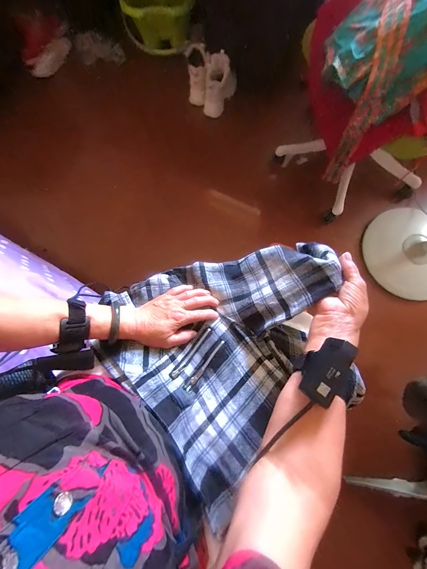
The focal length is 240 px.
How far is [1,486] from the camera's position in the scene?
0.153m

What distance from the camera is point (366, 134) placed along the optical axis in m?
0.649

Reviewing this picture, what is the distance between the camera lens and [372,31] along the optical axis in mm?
564

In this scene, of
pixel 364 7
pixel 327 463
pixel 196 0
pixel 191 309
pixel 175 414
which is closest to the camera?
pixel 327 463

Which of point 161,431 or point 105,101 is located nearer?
point 161,431

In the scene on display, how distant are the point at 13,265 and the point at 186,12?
4.235ft

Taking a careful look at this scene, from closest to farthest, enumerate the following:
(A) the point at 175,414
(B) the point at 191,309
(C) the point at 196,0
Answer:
(A) the point at 175,414, (B) the point at 191,309, (C) the point at 196,0

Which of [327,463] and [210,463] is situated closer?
[327,463]

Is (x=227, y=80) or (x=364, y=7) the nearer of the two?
(x=364, y=7)

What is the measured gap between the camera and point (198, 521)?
0.285 m

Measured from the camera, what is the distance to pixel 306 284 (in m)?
0.366

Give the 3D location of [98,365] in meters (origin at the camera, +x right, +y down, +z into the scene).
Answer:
(-0.177, 0.125, 0.366)

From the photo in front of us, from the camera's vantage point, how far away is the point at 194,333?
41.2 cm

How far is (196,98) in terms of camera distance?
115.1cm

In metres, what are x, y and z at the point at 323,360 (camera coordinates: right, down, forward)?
(0.120, 0.082, 0.258)

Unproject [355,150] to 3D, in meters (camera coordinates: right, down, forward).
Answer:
(0.418, -0.393, 0.697)

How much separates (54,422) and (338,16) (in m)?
1.154

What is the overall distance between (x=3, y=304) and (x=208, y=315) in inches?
10.83

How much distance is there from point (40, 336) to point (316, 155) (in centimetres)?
115.8

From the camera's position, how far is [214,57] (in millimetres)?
1011

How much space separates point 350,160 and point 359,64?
0.226 meters

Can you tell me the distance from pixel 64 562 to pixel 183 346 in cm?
27.9

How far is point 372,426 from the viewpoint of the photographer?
3.267 ft
